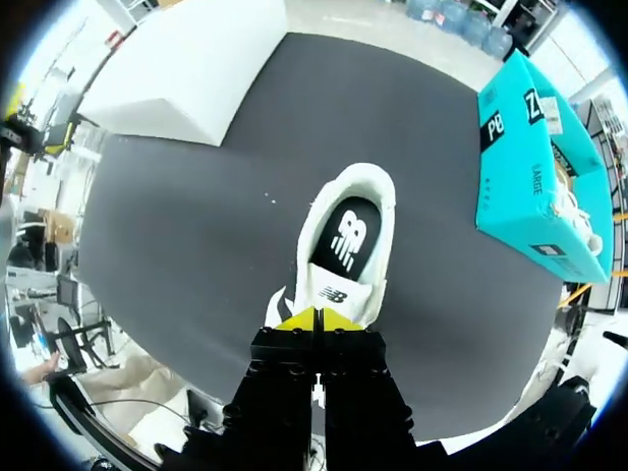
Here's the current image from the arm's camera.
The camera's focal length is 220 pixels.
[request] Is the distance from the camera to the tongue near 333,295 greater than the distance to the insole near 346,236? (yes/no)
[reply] no
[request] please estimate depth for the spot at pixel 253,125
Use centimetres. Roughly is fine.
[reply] 29 centimetres
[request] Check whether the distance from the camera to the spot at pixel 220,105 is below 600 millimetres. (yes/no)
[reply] yes
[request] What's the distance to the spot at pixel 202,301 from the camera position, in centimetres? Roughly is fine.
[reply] 28 centimetres
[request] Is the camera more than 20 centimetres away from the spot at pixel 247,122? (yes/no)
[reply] yes
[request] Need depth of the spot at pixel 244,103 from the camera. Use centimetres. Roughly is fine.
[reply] 29 centimetres
